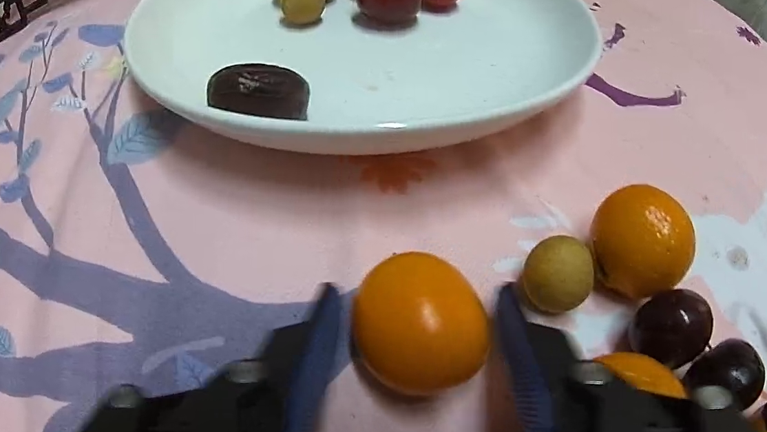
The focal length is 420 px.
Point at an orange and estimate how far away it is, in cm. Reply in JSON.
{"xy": [421, 323], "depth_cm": 10.0}
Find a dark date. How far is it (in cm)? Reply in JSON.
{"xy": [259, 90], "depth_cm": 14.0}
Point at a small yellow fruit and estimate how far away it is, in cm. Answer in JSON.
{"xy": [556, 275], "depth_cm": 12.3}
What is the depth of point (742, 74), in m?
0.28
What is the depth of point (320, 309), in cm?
10.8
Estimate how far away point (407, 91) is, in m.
0.19
